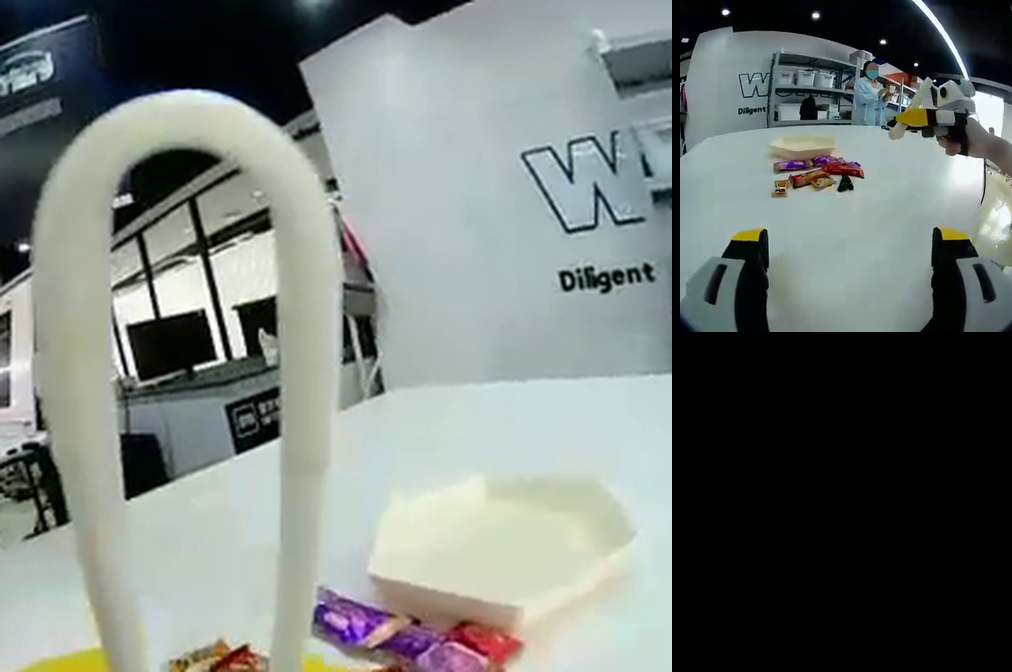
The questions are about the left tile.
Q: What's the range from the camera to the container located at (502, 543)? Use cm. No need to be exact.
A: The camera is 37 cm from the container located at (502, 543).
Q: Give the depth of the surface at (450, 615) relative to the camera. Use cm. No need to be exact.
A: Depth: 27 cm.
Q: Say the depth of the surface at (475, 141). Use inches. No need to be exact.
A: Looks like 108 in.
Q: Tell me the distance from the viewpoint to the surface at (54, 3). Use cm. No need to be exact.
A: Approximately 190 cm.
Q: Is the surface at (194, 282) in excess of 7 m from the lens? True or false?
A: false
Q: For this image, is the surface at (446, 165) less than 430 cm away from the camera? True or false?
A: true
